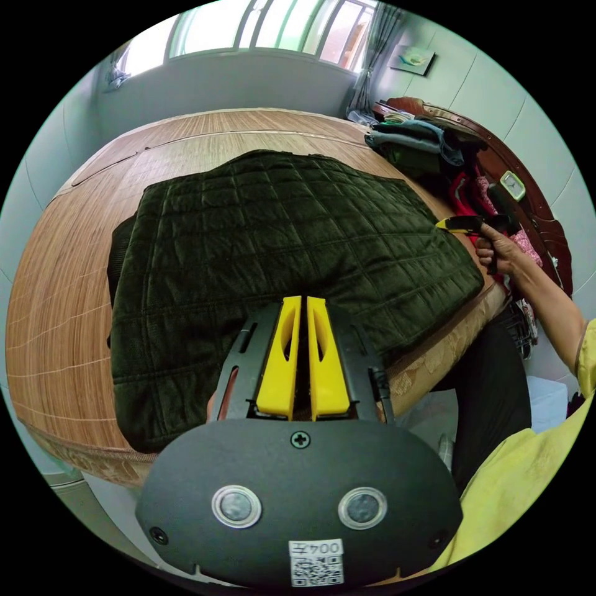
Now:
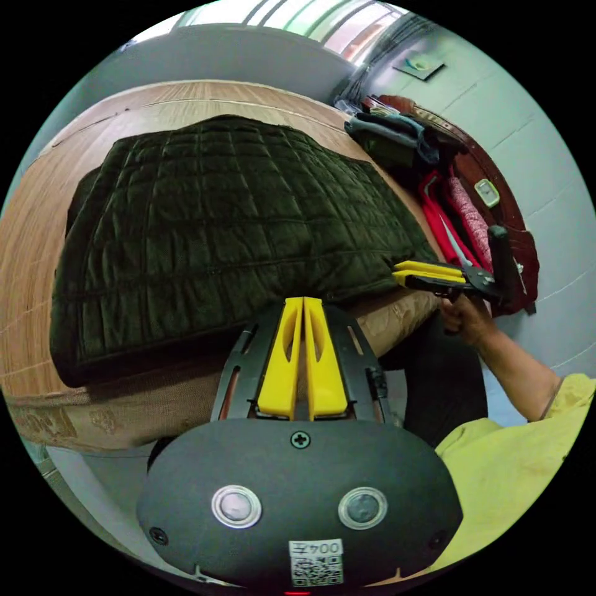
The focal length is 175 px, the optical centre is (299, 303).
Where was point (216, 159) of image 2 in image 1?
[261, 206]
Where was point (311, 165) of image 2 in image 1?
[354, 198]
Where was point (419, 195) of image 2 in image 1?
[451, 200]
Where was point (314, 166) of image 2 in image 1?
[357, 198]
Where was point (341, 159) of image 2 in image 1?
[377, 182]
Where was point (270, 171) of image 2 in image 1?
[320, 214]
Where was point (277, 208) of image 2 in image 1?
[338, 262]
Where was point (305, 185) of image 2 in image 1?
[356, 226]
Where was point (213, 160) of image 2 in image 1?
[259, 208]
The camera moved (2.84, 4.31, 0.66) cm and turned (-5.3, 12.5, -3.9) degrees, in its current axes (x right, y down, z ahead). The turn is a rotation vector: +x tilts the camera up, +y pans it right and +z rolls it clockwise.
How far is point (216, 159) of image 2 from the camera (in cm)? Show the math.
Same point in image 1: (261, 206)
Lens distortion: too large to triangulate
Depth ~ 16.6 cm
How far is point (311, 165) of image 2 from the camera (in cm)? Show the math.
Same point in image 1: (354, 198)
Lens distortion: too large to triangulate
Depth ~ 24.6 cm
